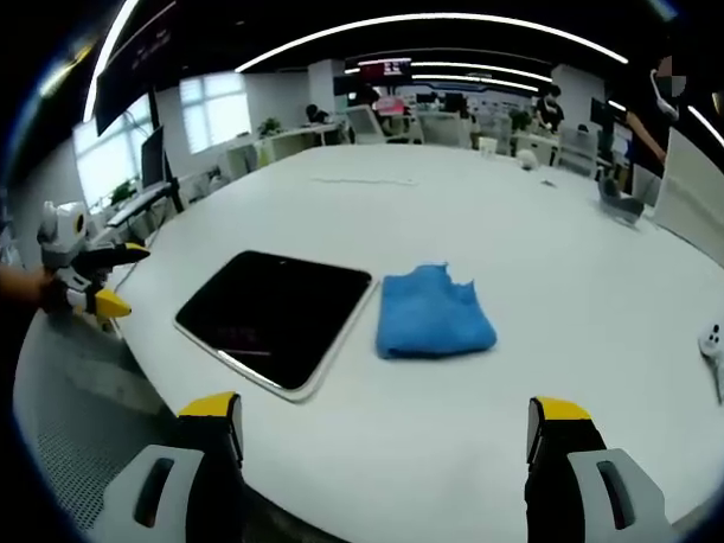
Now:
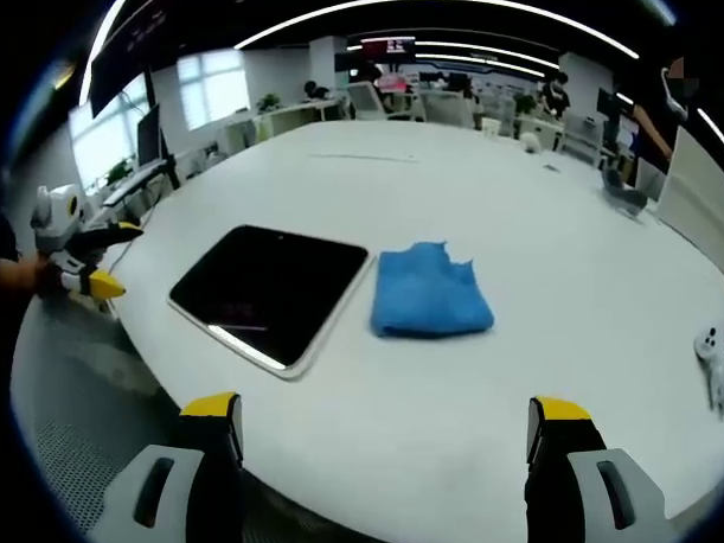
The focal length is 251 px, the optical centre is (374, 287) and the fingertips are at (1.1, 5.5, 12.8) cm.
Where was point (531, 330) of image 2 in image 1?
[532, 345]
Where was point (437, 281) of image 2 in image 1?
[439, 302]
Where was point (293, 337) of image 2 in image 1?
[298, 361]
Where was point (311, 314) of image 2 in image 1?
[316, 338]
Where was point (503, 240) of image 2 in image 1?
[502, 258]
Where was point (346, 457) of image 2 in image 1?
[352, 475]
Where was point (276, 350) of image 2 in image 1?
[281, 375]
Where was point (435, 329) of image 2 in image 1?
[438, 349]
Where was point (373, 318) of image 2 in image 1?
[378, 340]
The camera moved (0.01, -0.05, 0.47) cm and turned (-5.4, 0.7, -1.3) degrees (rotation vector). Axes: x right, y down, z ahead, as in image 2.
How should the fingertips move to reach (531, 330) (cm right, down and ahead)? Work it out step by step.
Same point in image 1: (532, 345)
Lens distortion: too large to triangulate
Depth ~ 19.7 cm
Right of the camera ~ 14.6 cm
Down from the camera ~ 3.9 cm
From the fingertips = (right, down, depth) - fingertips = (14.6, 3.9, 19.7) - (1.1, 5.5, 12.8) = (13.5, -1.6, 6.9) cm
Between the fingers? no
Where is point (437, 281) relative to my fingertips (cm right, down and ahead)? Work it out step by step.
Same point in image 1: (439, 302)
Lens distortion: small
With the camera's turn undone = (439, 302) rotated by (5.4, -0.7, 1.3) degrees = (436, 280)
Disparity in x = 436 - 437 = -1 px, too small to triangulate
Depth ~ 21.3 cm
Right of the camera ~ 5.5 cm
Down from the camera ~ -0.6 cm
From the fingertips = (right, down, depth) - fingertips = (5.5, -0.6, 21.3) - (1.1, 5.5, 12.8) = (4.4, -6.1, 8.5) cm
Between the fingers? no
